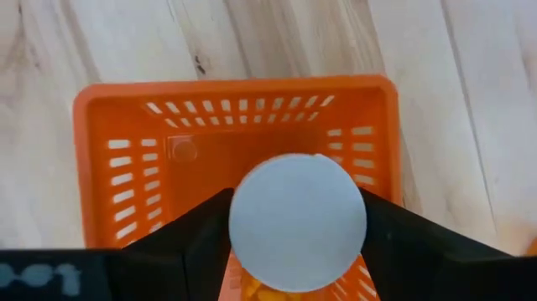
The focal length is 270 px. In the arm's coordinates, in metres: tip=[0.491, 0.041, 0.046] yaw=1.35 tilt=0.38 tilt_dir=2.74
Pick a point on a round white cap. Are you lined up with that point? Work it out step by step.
Round white cap: at (299, 219)
Going straight down, the gripper lands at: (295, 200)
Offset right in the image ≈ -0.004 m
Offset up in the image ≈ -0.002 m
Image right, in the arm's axes = (cos(yaw), sin(yaw)) = (cos(1.35), sin(1.35)) = (0.219, 0.976)
Image up, in the arm's axes = (-sin(yaw), cos(yaw)) = (-0.976, 0.219)
Move = offset right × image right + offset up × image up = -0.004 × (0.219, 0.976) + (-0.002) × (-0.976, 0.219) = (0.001, -0.004) m
Target = tip + move = (0.491, 0.041) + (0.001, -0.004) = (0.492, 0.037) m
Distance to move = √(0.001² + (-0.004)²) = 0.004 m
Lined up (within 0.02 m)? 0.004 < 0.02, so yes
